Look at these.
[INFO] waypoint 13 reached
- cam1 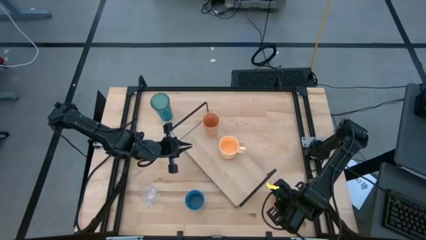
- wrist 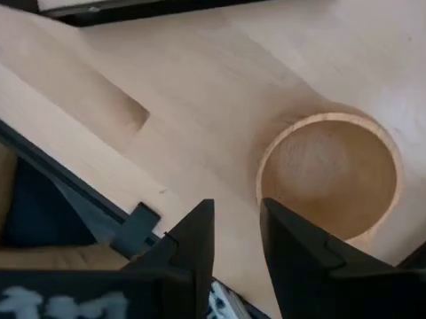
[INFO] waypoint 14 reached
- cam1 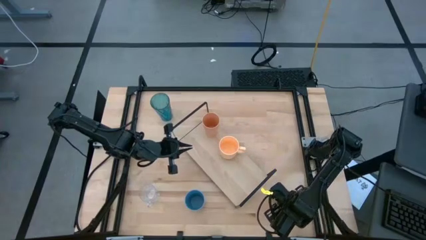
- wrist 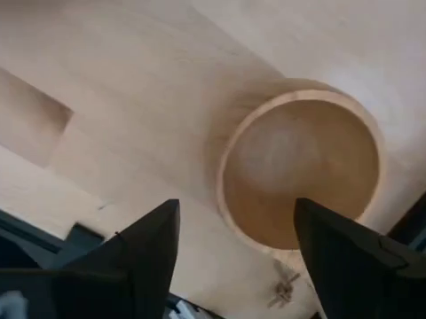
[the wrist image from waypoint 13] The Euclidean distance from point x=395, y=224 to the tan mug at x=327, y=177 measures 0.074 meters.
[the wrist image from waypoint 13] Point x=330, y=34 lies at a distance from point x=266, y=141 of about 0.091 meters.
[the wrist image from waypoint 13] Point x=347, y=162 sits 0.224 meters from the camera.
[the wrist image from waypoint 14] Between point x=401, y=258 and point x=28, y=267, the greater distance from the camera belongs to point x=28, y=267.
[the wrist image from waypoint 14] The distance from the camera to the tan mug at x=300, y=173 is 0.201 meters.
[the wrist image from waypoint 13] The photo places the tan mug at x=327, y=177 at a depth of 0.232 meters.
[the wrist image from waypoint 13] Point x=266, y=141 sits 0.235 meters from the camera.
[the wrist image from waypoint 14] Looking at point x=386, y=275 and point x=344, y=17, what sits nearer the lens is point x=386, y=275.
